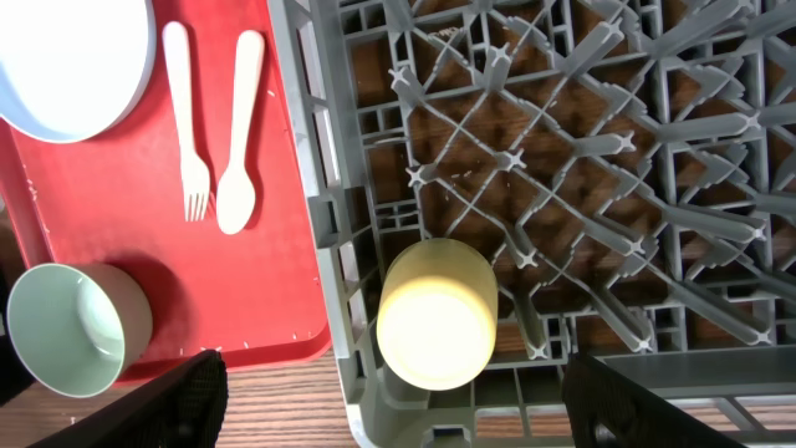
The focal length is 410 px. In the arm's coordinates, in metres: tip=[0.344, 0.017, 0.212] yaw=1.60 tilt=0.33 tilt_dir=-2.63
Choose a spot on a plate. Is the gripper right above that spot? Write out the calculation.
Plate: at (62, 62)
Spot straight below the gripper: (430, 260)
Gap right in the image ≈ -0.326 m
Gap up in the image ≈ 0.136 m
Image right, in the arm's axes = (cos(yaw), sin(yaw)) = (cos(1.60), sin(1.60)) = (-0.029, 1.000)
Image up, in the arm's axes = (-sin(yaw), cos(yaw)) = (-1.000, -0.029)
Move = gap right * image right + gap up * image up = -0.326 * (-0.029, 1.000) + 0.136 * (-1.000, -0.029) = (-0.127, -0.330) m
Goal = tip + move = (0.344, 0.017) + (-0.127, -0.330) = (0.217, -0.313) m
Distance to move = sqrt((-0.127)^2 + (-0.330)^2) = 0.354 m
Lined up (within 0.02 m)? 0.354 >= 0.02, so no
